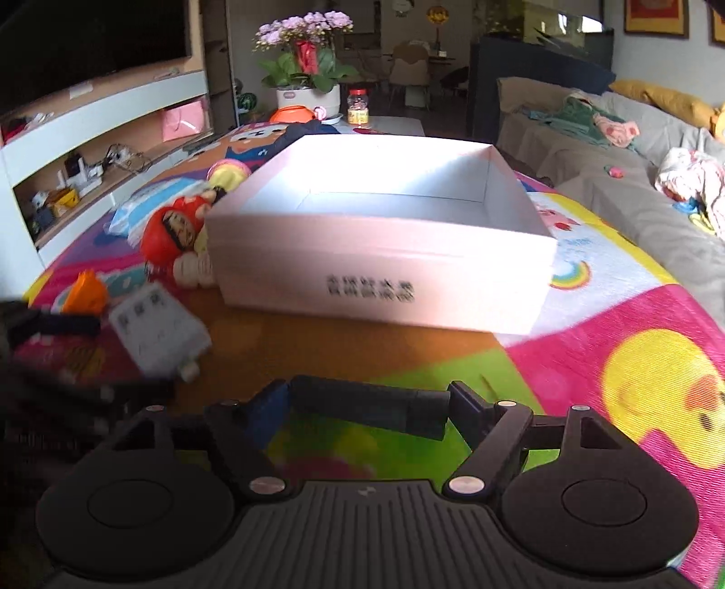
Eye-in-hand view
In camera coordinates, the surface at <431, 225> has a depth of 160 mm.
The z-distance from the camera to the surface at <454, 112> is 3208 mm.
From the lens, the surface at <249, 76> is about 2582 mm away.
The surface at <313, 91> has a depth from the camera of 1061 mm.
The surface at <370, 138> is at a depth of 307 mm.
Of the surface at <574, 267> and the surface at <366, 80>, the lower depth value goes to the surface at <574, 267>.
